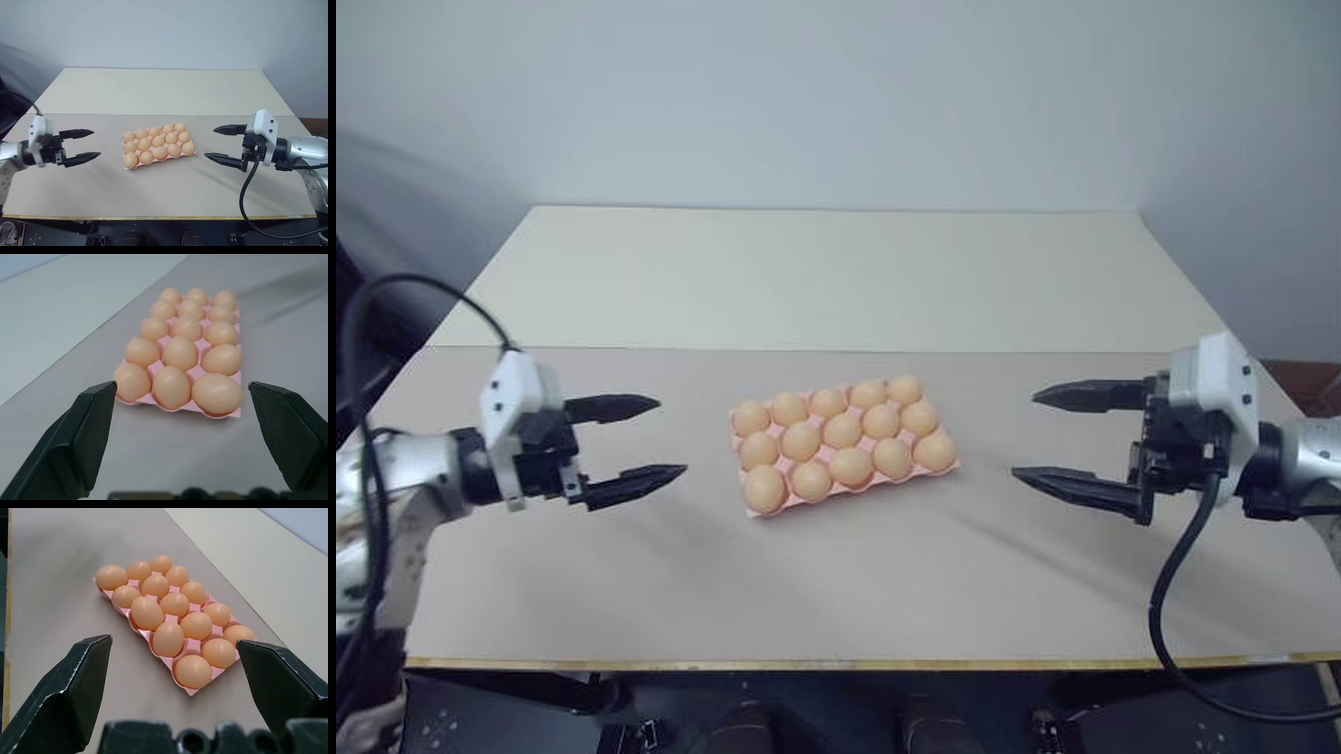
From where the picture was taken, the full tray at pixel (154, 621) is about 26.1 centimeters away.
The range from the camera to the point at (229, 629) is 28.2 centimeters.
The camera is separated from the point at (108, 595) by 29.8 centimeters.
